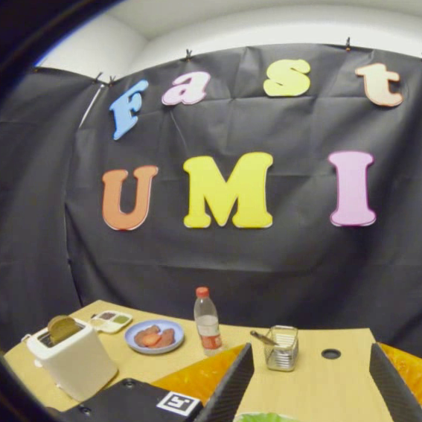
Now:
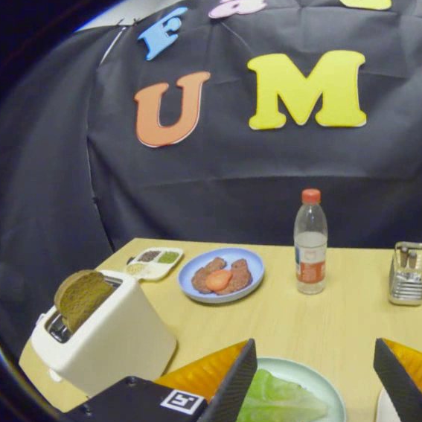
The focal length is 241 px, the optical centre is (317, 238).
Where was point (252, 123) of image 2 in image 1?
[186, 222]
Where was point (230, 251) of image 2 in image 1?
[164, 322]
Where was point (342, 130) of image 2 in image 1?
[253, 230]
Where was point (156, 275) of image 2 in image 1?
[111, 329]
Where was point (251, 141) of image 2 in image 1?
[185, 236]
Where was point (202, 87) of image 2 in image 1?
[152, 181]
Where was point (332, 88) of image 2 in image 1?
[245, 192]
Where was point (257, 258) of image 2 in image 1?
[181, 329]
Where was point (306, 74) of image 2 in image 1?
[226, 178]
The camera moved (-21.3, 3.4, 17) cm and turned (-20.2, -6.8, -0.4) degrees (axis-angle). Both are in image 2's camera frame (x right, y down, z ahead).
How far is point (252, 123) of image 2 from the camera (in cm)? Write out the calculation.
Same point in image 1: (186, 222)
Lens distortion: too large to triangulate
Depth by eye ≈ 65.3 cm
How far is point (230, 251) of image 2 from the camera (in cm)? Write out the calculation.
Same point in image 1: (164, 322)
Lens distortion: too large to triangulate
Depth by eye ≈ 62.8 cm
